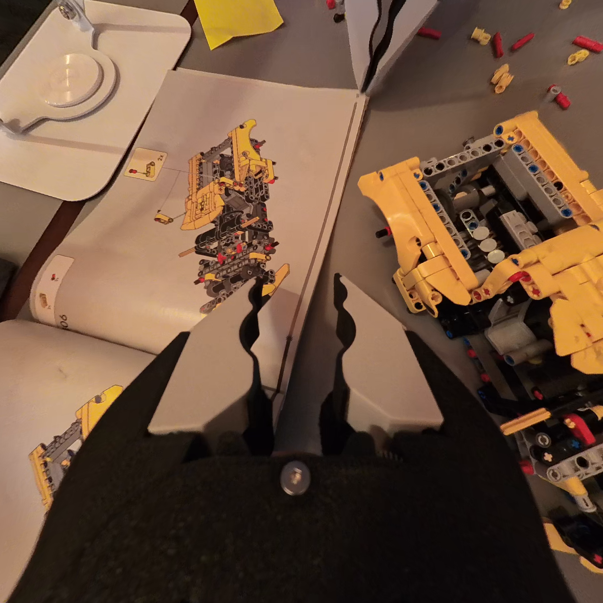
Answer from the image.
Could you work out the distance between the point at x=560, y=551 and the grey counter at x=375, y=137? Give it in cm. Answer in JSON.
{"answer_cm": 30}

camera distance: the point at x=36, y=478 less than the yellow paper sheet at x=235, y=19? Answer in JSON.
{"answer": true}

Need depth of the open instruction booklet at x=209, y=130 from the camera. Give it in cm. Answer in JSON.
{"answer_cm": 23}

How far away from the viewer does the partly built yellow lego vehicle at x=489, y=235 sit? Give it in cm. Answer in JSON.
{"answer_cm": 16}

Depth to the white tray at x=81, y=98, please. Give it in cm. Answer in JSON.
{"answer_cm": 23}

